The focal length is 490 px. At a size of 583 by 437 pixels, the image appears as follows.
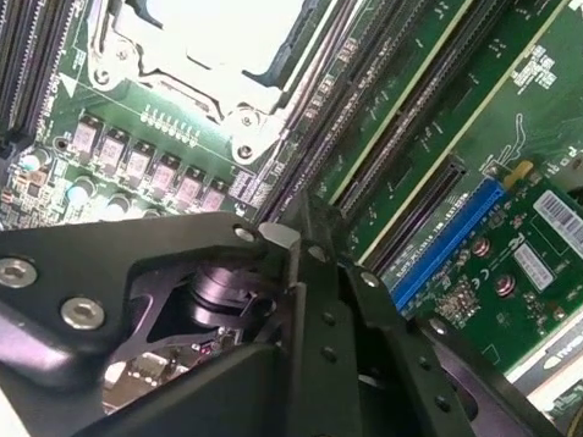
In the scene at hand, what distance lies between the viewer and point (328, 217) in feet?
0.506

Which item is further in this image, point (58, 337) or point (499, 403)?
point (499, 403)

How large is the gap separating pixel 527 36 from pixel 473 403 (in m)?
0.098

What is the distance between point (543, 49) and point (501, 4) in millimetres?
24

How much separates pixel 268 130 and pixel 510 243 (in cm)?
9.0

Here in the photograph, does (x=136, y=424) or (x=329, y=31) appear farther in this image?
(x=329, y=31)

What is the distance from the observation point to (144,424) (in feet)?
0.203

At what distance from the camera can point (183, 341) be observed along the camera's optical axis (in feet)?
0.344

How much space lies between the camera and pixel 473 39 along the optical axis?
0.158 meters

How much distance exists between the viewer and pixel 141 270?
0.288 feet

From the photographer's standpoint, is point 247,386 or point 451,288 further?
point 451,288

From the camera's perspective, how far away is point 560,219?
14.4cm

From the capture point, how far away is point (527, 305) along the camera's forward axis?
5.49 inches

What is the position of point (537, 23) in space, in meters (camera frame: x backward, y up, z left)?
(-0.133, 0.052, -0.066)

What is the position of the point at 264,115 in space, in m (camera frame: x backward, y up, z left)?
(-0.170, 0.036, 0.009)

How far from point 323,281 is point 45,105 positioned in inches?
4.97

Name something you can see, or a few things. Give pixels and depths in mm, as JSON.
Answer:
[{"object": "socket", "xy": [212, 5], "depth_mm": 151}]

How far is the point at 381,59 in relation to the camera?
0.535 ft
